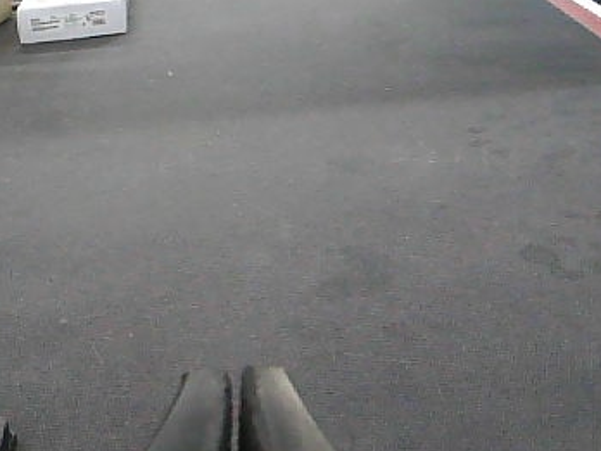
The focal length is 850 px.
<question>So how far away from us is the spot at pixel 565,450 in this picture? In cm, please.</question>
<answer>about 37.0 cm</answer>
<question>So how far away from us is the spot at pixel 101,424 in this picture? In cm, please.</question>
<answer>about 39.5 cm</answer>
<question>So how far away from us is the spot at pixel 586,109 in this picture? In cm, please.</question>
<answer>about 74.4 cm</answer>
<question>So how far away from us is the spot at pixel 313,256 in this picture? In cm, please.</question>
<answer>about 53.3 cm</answer>
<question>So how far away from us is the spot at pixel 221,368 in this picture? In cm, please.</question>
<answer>about 43.0 cm</answer>
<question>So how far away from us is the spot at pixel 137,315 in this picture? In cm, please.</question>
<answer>about 48.1 cm</answer>
